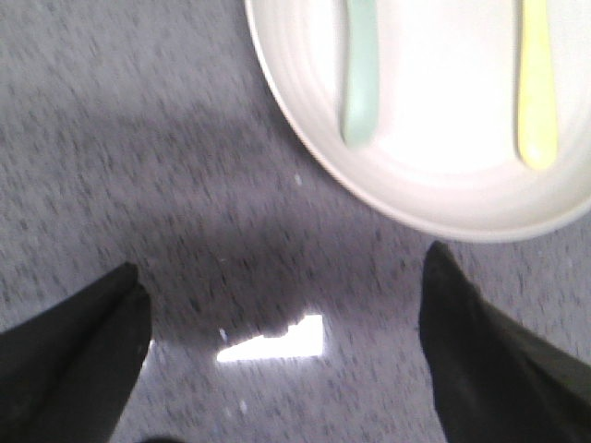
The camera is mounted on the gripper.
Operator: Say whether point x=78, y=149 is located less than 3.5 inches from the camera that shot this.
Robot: No.
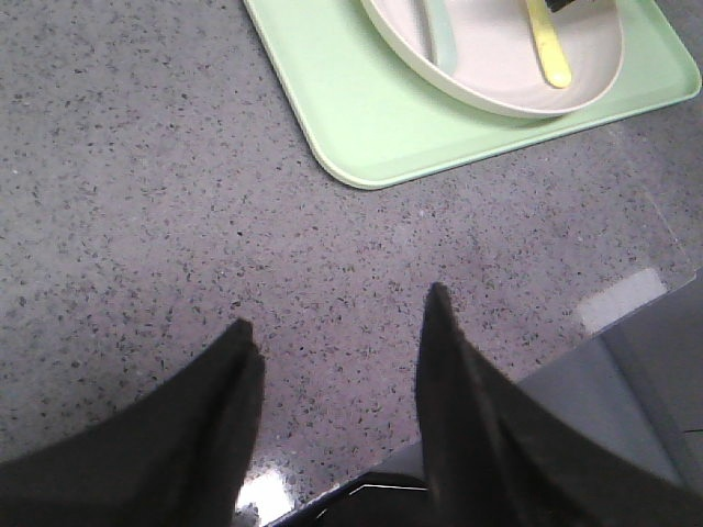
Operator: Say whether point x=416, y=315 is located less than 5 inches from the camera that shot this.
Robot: No.
